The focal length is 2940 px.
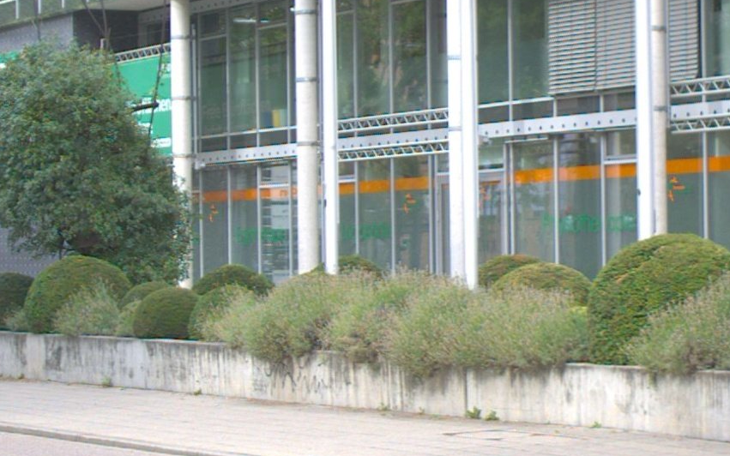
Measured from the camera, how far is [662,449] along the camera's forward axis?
23.0m

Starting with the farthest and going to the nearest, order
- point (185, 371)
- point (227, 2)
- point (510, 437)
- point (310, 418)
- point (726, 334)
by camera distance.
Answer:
point (227, 2)
point (185, 371)
point (310, 418)
point (510, 437)
point (726, 334)

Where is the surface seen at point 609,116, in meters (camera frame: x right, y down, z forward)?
(3.67, -1.67, 44.42)

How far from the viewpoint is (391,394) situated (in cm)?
2870

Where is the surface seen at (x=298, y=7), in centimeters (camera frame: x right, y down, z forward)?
(-122, -405, 5421)

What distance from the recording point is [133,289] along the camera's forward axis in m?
37.3

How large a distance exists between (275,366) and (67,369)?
6.90 m

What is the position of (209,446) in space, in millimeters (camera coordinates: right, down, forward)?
(-1397, 1949, 26386)

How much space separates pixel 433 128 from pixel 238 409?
1660 centimetres

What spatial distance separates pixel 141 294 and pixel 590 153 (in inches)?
405

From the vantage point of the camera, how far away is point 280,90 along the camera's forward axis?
5472cm

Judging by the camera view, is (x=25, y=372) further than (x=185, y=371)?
Yes

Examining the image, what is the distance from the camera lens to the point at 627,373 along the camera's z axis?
24571 millimetres

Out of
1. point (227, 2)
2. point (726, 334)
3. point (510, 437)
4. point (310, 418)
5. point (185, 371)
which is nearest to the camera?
point (726, 334)

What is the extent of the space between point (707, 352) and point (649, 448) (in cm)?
90

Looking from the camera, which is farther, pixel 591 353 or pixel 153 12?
pixel 153 12

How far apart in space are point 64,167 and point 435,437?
13.6 m

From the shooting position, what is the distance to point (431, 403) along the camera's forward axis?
2794 cm

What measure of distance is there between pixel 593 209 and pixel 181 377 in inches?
499

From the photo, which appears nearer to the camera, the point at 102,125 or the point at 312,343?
the point at 312,343

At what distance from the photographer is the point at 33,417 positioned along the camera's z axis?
31.6m

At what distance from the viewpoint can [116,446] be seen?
27.2 meters

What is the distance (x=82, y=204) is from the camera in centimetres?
3811
